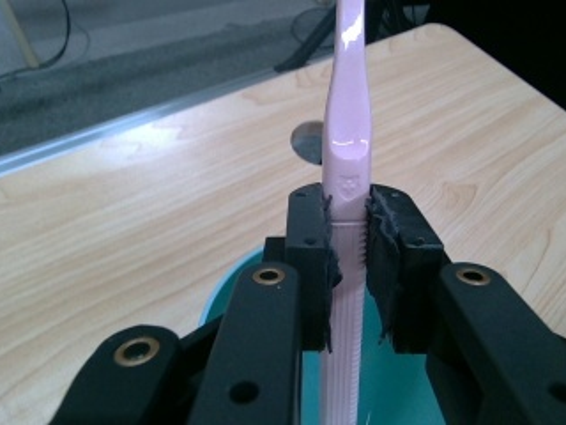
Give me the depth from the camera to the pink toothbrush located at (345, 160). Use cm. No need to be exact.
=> 10 cm
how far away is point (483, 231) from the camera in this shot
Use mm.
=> 283 mm
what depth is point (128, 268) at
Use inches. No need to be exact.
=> 9 in
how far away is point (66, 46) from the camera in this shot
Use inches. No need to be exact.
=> 52 in
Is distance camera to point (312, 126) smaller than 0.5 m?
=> yes
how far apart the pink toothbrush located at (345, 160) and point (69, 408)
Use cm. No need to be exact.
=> 8 cm
